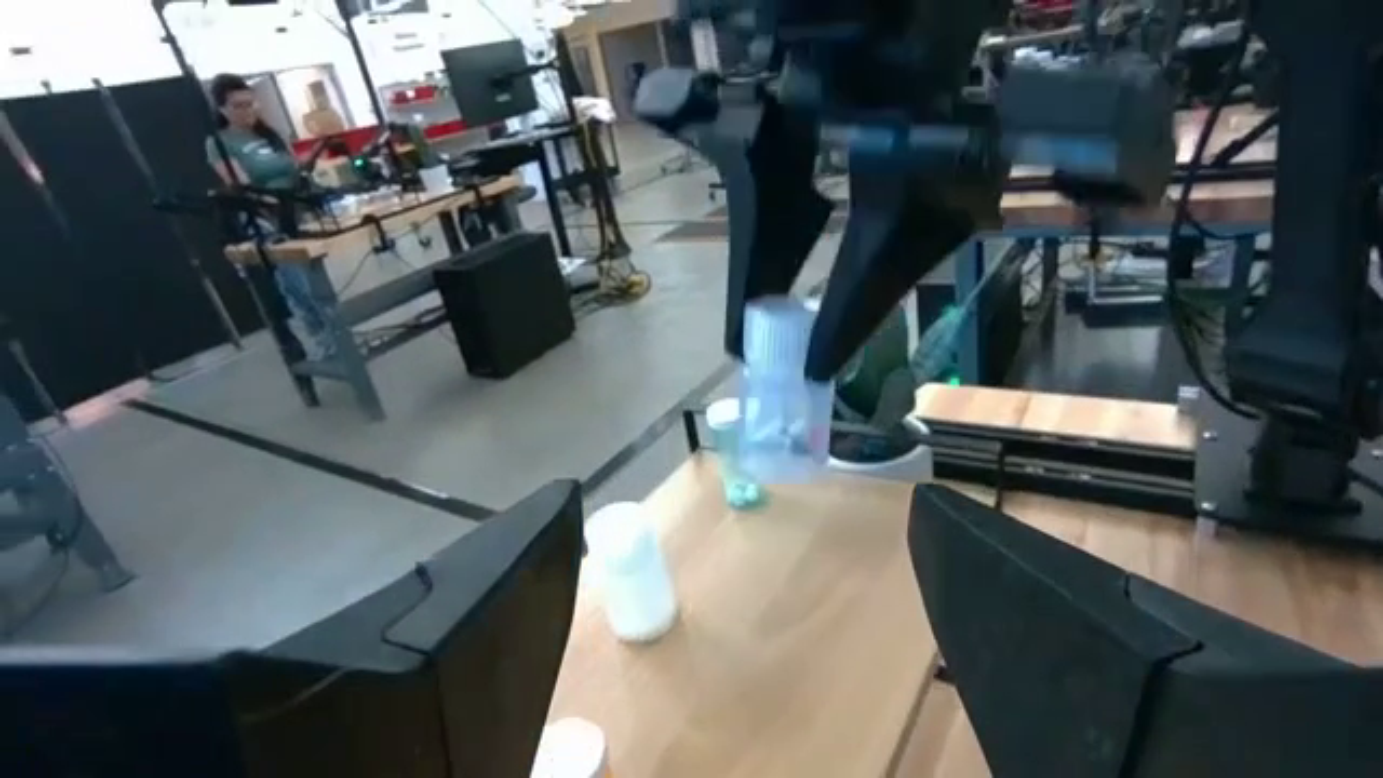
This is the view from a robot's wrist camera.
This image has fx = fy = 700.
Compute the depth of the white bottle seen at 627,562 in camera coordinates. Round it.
32 cm
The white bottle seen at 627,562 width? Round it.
3 cm
